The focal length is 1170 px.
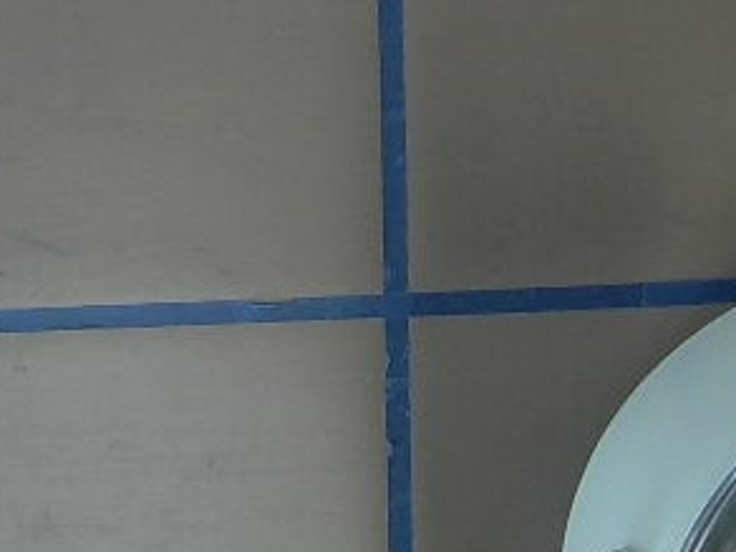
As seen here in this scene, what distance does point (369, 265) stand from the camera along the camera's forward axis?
480 millimetres

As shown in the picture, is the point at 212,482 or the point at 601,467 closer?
the point at 601,467

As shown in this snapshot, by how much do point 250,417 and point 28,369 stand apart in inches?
3.77

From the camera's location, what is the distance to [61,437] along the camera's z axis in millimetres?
479

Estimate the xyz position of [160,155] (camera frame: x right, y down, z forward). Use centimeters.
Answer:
(-8.4, -4.9, 47.2)

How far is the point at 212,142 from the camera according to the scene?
47.3 centimetres

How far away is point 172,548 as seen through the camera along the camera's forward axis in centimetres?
48.5

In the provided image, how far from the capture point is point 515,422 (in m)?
0.49

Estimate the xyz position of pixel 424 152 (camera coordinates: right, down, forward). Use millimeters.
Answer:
(22, -49, 478)

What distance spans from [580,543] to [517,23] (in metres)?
0.20

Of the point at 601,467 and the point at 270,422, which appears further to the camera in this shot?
the point at 270,422

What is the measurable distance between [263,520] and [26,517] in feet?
0.34

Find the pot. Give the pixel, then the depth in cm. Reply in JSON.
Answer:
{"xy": [631, 510], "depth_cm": 40.3}

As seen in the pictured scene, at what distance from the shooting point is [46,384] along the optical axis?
477mm

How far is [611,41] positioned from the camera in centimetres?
47.8

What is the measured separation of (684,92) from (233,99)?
0.576 feet

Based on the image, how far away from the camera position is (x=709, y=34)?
480 millimetres
